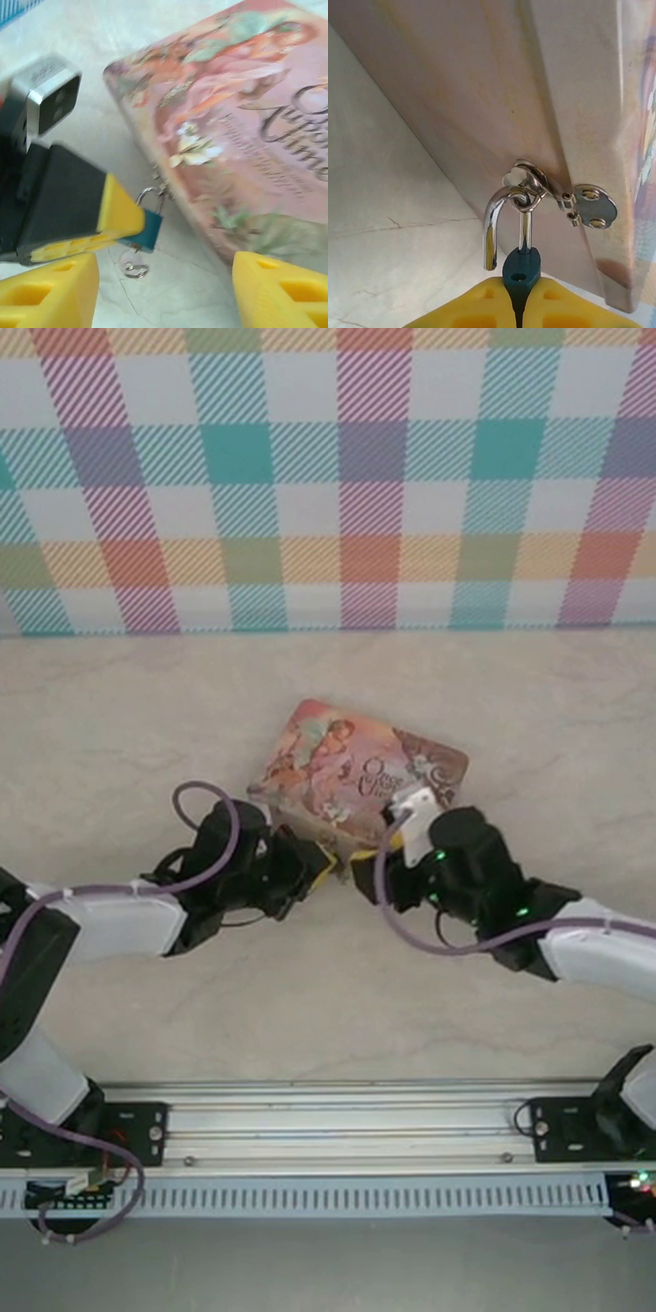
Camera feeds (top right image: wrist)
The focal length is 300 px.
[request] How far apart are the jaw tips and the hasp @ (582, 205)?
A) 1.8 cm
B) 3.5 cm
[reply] B) 3.5 cm
